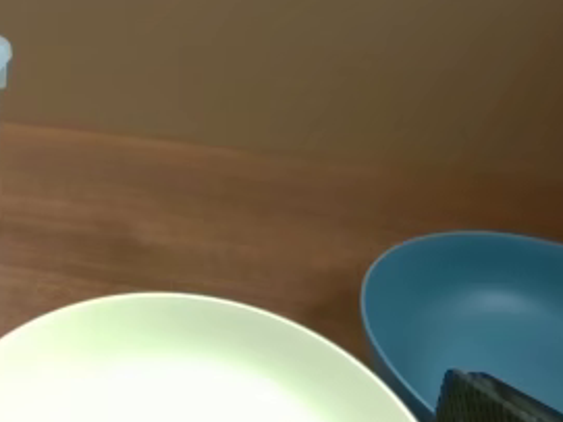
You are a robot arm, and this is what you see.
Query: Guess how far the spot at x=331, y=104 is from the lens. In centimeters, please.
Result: 62.0 centimeters
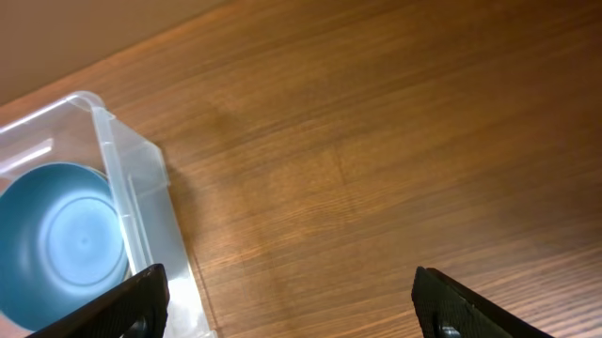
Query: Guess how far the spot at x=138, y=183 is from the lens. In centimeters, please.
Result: 34.1 centimeters
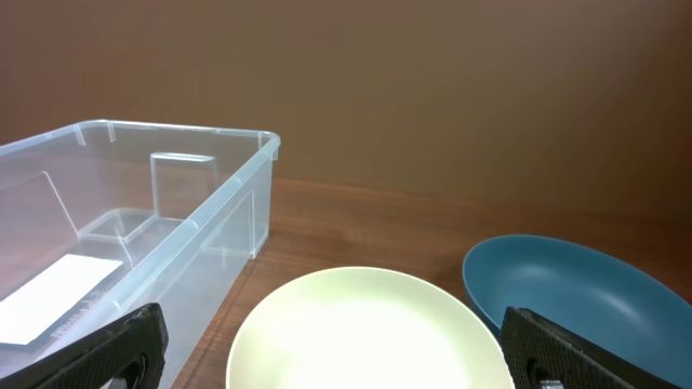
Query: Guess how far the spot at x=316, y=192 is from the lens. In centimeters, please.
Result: 61.0 centimeters
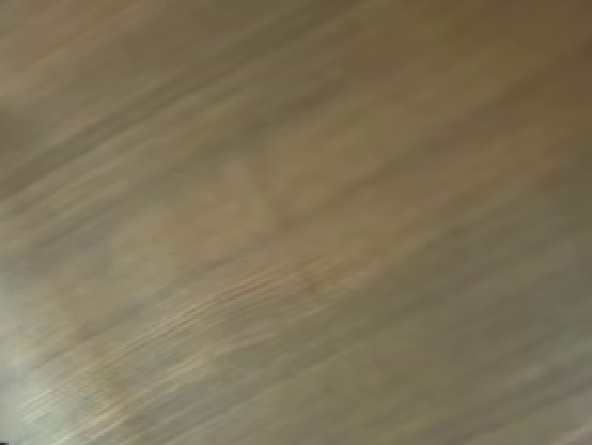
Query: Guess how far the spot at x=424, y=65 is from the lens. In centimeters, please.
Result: 39.9 centimeters
